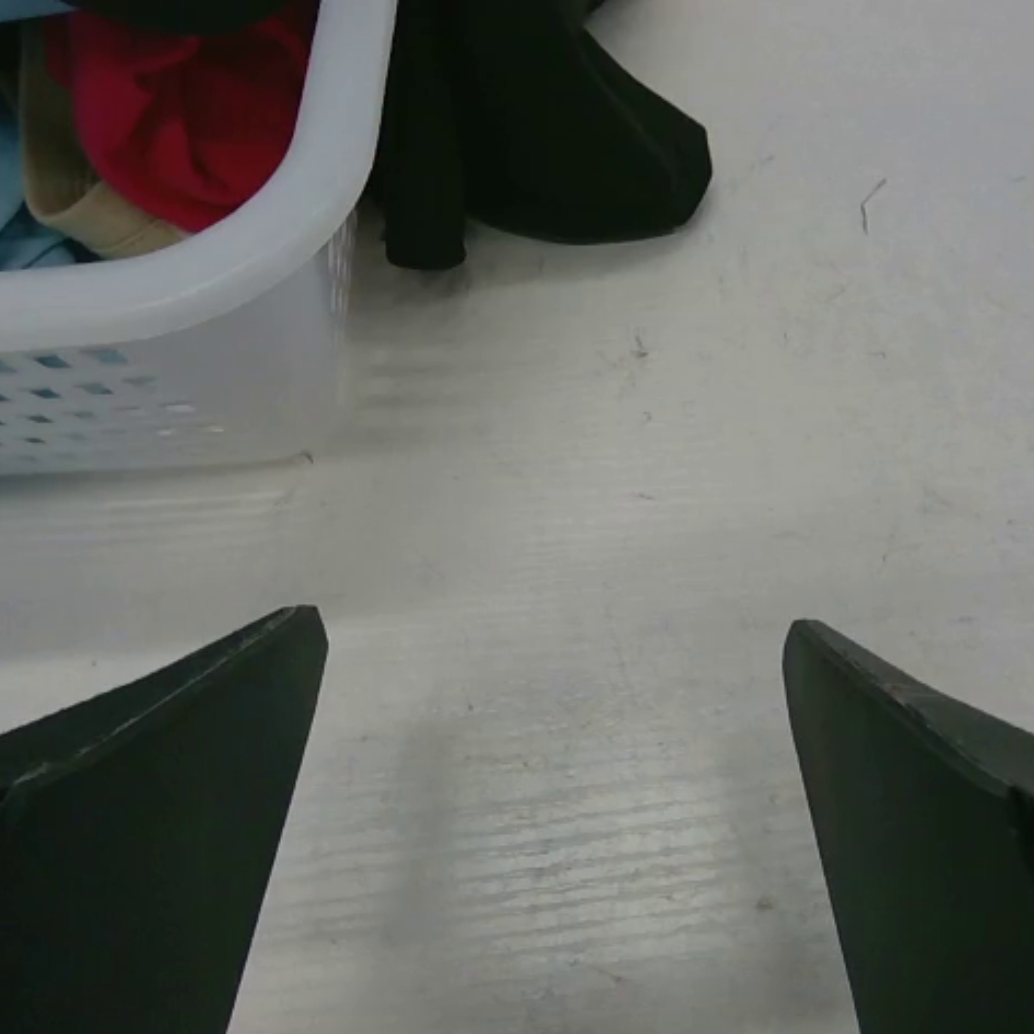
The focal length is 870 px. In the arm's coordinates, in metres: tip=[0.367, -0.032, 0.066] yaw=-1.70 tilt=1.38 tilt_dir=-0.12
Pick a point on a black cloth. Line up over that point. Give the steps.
Black cloth: pixel (518, 130)
Going straight down, the gripper lands at: (568, 725)
Offset right in the picture ≈ -0.014 m
Offset up in the picture ≈ 0.143 m
Picture right, in the arm's axes = (cos(yaw), sin(yaw)) = (cos(-1.70), sin(-1.70)) = (-0.129, -0.992)
Picture up, in the arm's axes = (-sin(yaw), cos(yaw)) = (0.992, -0.129)
Move = offset right × picture right + offset up × picture up = -0.014 × (-0.129, -0.992) + 0.143 × (0.992, -0.129) = (0.144, -0.005) m
Target = tip + move = (0.367, -0.032) + (0.144, -0.005) = (0.511, -0.037) m
Length of the move = √(0.144² + (-0.005)²) = 0.144 m
Lined up to begin with (within 0.02 m)? 0.144 ≥ 0.02, so no
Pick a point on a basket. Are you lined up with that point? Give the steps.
Basket: pixel (196, 351)
Going straight down, the gripper lands at: (568, 725)
Offset right in the picture ≈ -0.067 m
Offset up in the picture ≈ 0.051 m
Picture right, in the arm's axes = (cos(yaw), sin(yaw)) = (cos(-1.70), sin(-1.70)) = (-0.129, -0.992)
Picture up, in the arm's axes = (-sin(yaw), cos(yaw)) = (0.992, -0.129)
Move = offset right × picture right + offset up × picture up = -0.067 × (-0.129, -0.992) + 0.051 × (0.992, -0.129) = (0.059, 0.060) m
Target = tip + move = (0.367, -0.032) + (0.059, 0.060) = (0.426, 0.028) m
Length of the move = √(0.059² + 0.060²) = 0.084 m
Lined up (within 0.02 m)? 0.084 ≥ 0.02, so no
